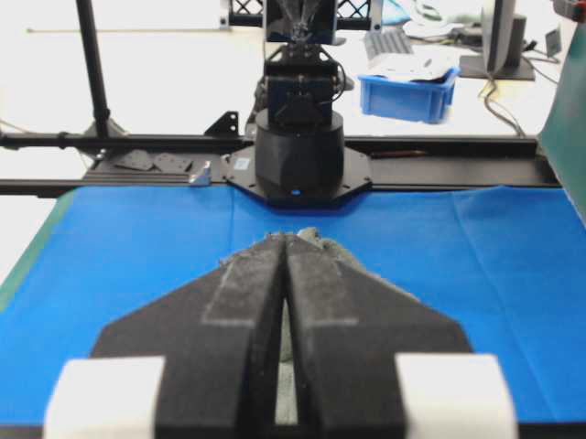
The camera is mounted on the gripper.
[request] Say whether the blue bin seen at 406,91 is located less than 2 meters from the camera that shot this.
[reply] yes
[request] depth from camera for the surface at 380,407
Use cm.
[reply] 7.7 centimeters
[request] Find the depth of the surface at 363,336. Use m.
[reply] 0.086 meters
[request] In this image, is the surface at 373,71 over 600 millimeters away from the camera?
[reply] yes
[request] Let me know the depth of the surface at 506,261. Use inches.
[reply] 25.8 inches
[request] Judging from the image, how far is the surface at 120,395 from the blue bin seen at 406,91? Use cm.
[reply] 114.4 centimeters
